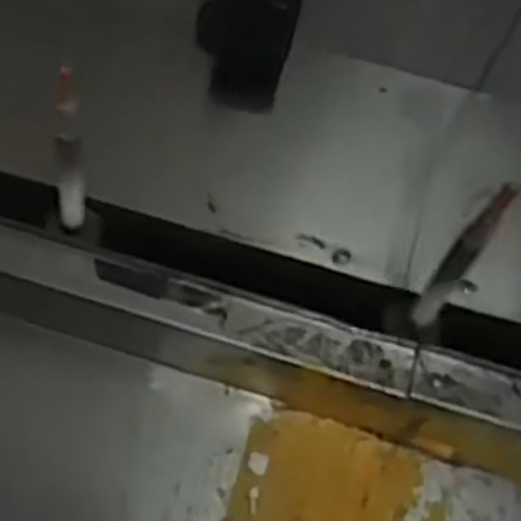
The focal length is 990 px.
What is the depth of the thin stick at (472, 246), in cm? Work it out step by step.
Opposite edges: (512, 182), (418, 328)
Real size ≈ 10.7 cm
Size in pixels = sqrt((512 - 418)^2 + (328 - 182)^2) = 174 px
Depth = focal length * real size / size in pixels = 990 * 10.7 / 174 = 60.9 cm
